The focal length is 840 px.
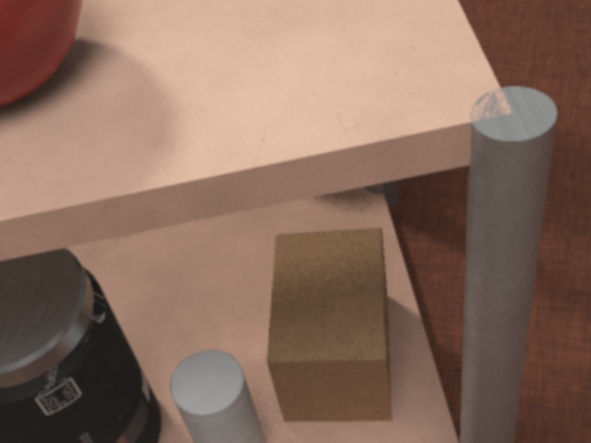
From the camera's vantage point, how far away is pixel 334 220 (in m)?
0.569

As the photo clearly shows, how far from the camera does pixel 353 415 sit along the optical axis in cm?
46.1

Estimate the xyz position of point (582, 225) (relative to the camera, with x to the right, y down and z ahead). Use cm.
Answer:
(18.1, 0.3, 55.9)

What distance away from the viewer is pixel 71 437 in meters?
0.399

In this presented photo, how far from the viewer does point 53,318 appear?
0.370 metres

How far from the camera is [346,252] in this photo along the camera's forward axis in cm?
46.6

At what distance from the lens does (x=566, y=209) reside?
570mm

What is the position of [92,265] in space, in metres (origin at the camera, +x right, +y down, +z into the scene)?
(-0.140, 0.030, 0.571)

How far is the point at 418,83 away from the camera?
0.245 meters

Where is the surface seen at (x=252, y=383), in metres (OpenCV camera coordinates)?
(-0.025, 0.096, 0.491)

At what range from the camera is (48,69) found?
0.829ft

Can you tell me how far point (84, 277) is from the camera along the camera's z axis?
1.268 ft
